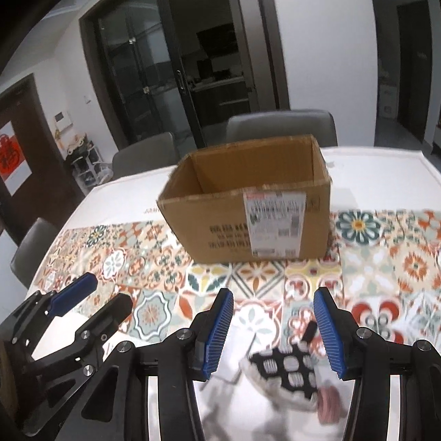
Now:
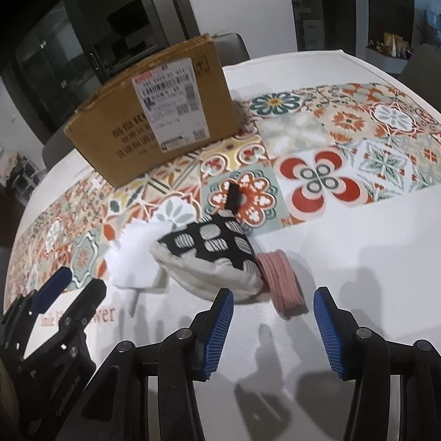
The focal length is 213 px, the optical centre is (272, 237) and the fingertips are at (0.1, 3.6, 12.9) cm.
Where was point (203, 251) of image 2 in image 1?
[286, 383]
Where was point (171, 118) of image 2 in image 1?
[271, 235]
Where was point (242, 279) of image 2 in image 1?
[308, 405]
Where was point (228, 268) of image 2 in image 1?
[301, 398]
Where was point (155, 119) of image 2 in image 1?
[255, 232]
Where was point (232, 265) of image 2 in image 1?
[304, 396]
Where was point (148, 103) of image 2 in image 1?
[253, 218]
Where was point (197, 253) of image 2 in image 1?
[281, 383]
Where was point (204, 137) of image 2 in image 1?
[294, 255]
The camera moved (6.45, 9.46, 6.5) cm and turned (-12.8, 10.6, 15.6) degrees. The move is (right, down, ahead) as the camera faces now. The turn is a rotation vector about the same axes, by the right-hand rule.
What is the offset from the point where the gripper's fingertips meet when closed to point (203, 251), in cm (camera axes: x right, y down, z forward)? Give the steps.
Same point in image 1: (286, 383)
Lens distortion: too large to triangulate
Depth by eye ≈ 15.3 cm
Right of the camera ≈ -5.2 cm
Down from the camera ≈ 1.1 cm
Offset = (right, down, depth) - fingertips = (-5.2, 1.1, 15.3) - (0.1, 3.6, 12.9) = (-5.3, -2.5, 2.4) cm
Between the fingers? no
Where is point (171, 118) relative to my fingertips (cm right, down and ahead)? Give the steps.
Same point in image 1: (271, 235)
Lens distortion: too large to triangulate
Depth by eye ≈ 22.0 cm
Right of the camera ≈ -13.0 cm
Down from the camera ≈ -15.3 cm
Offset = (right, down, depth) - fingertips = (-13.0, -15.3, 22.0) - (0.1, 3.6, 12.9) = (-13.1, -18.9, 9.1) cm
Between the fingers? no
